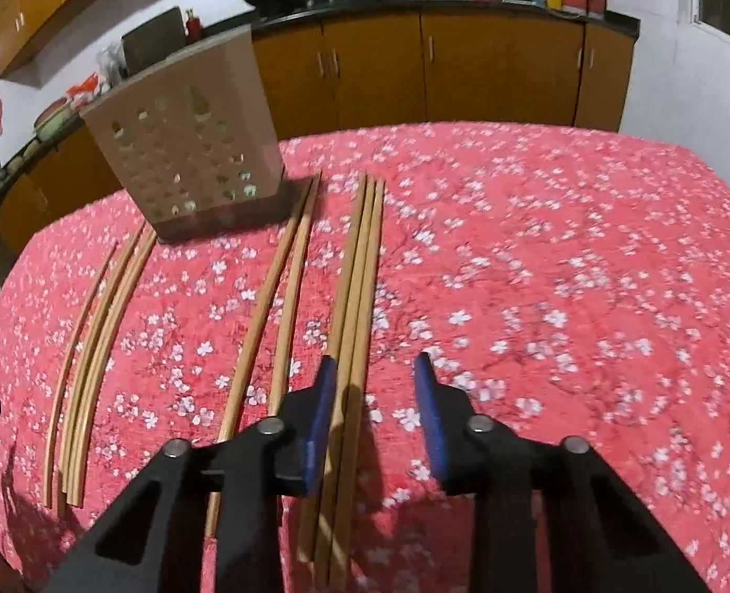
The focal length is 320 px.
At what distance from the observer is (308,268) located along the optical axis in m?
0.21

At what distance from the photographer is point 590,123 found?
122.1 centimetres

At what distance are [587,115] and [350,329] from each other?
1.82 metres

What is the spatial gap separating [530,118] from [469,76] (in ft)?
1.32

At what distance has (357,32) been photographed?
0.93m

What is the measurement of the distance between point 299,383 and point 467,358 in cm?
8.6

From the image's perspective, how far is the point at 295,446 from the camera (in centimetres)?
7.5

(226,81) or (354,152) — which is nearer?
(226,81)

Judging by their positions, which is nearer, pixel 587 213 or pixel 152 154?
pixel 152 154

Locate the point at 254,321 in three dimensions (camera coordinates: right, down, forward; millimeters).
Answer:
(-64, 14, 178)

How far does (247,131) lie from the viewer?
0.18 meters

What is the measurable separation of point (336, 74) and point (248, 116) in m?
1.18

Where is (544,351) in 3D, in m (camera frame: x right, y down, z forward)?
(0.093, 0.029, 0.147)

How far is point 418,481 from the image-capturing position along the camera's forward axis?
12.1cm

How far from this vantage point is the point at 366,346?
0.16 meters

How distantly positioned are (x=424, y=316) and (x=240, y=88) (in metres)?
0.18

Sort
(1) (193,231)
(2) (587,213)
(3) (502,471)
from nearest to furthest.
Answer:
(3) (502,471), (2) (587,213), (1) (193,231)

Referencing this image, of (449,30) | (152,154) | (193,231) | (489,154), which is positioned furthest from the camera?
(449,30)

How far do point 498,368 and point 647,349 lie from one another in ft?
0.33

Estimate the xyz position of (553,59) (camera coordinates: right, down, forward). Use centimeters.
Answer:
(85.0, -106.6, 97.0)

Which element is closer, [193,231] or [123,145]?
[123,145]

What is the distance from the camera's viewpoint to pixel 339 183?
26.2 centimetres

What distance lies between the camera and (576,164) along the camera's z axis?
253 mm
